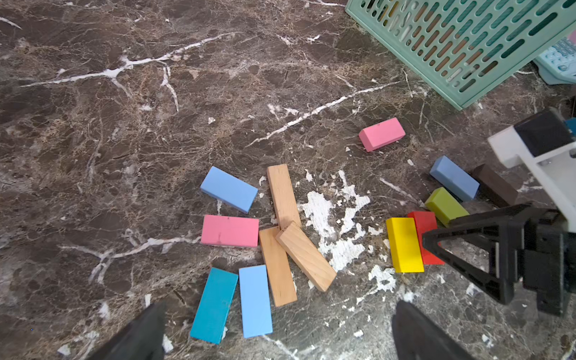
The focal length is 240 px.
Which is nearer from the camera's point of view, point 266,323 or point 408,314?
point 408,314

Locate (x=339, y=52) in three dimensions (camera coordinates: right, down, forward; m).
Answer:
(0.084, -0.196, 0.397)

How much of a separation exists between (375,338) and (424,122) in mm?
298

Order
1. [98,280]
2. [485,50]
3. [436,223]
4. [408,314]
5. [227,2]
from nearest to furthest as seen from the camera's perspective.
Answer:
[408,314], [98,280], [436,223], [485,50], [227,2]

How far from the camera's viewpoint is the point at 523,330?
30.3 centimetres

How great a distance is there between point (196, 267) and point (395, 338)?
0.214 meters

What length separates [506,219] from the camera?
0.689ft

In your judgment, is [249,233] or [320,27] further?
[320,27]

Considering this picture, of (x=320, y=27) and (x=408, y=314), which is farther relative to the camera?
(x=320, y=27)

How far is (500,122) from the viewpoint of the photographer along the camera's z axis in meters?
0.416

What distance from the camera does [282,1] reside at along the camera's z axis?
41.1cm

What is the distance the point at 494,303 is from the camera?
30.7 cm

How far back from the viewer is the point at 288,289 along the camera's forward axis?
0.832ft

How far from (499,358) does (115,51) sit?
60.2 centimetres

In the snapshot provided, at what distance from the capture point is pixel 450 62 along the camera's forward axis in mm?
369

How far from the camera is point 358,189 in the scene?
321 millimetres

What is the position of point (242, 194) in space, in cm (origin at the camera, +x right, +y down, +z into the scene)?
(-5.3, 1.6, 27.6)

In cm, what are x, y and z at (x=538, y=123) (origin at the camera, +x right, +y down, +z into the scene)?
(20.5, -4.4, 20.2)

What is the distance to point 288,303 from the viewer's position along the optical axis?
0.855 feet

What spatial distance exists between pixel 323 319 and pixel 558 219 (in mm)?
216

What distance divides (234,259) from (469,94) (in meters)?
0.417

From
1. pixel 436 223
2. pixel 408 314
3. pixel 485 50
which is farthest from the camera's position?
pixel 485 50

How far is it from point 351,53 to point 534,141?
27.7cm
